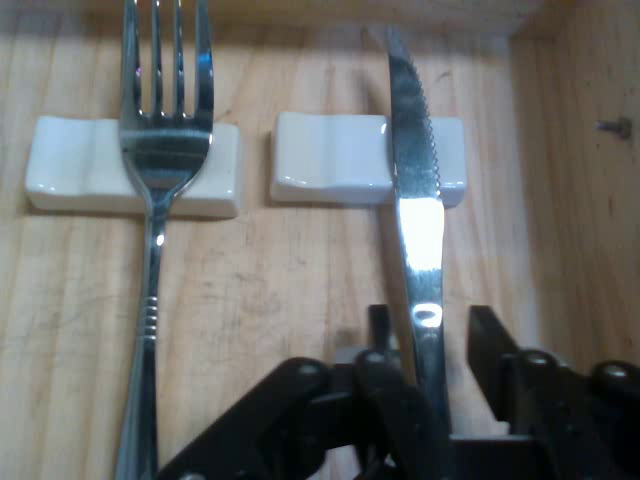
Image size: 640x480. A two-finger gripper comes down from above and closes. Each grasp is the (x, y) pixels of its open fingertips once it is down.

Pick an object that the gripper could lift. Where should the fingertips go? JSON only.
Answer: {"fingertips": [[356, 243], [491, 148]]}

